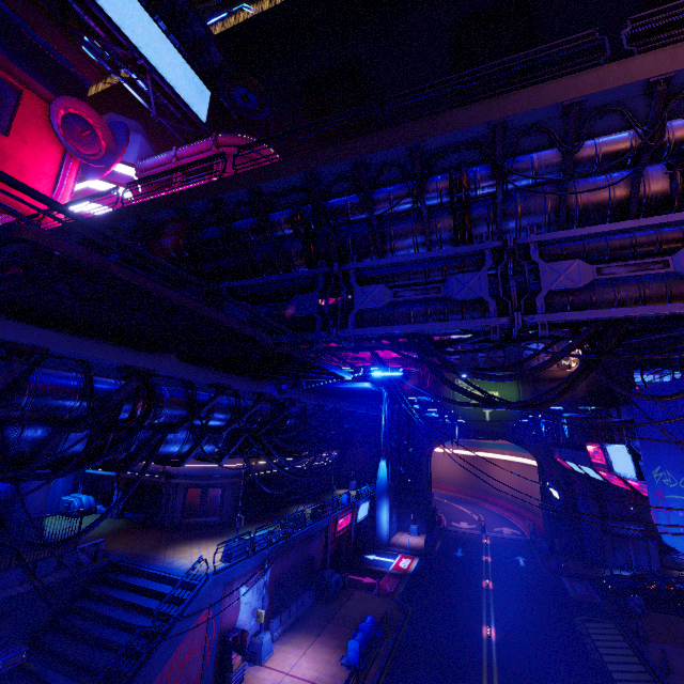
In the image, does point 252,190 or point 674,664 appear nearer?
point 252,190

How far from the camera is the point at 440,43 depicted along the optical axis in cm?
5112

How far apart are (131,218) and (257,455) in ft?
32.0

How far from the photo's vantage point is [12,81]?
2070 cm

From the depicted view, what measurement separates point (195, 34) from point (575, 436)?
160ft

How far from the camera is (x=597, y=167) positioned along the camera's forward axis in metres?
8.23

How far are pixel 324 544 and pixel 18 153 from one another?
3313cm

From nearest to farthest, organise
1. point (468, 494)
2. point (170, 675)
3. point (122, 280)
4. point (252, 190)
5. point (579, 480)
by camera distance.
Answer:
point (122, 280) → point (252, 190) → point (170, 675) → point (579, 480) → point (468, 494)

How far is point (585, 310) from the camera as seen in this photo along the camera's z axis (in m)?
8.07

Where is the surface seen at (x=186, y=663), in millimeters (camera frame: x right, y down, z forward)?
(-6245, 12897, 13734)

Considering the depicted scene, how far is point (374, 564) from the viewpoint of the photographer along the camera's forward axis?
30438 millimetres

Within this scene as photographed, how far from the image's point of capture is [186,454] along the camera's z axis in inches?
350

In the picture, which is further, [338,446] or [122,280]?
[338,446]

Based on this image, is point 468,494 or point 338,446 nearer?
point 338,446

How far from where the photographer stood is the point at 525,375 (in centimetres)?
879

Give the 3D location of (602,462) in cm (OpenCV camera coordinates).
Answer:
(1544, 714, 2030)

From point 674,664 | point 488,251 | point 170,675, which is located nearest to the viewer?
point 488,251

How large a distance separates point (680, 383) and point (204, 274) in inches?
702

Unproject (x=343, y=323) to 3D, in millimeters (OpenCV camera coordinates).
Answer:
(51, -594, 10859)

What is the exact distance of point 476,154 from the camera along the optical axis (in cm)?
917

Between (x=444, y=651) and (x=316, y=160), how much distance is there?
24603mm

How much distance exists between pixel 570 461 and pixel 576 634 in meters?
12.5

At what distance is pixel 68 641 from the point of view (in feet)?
46.1
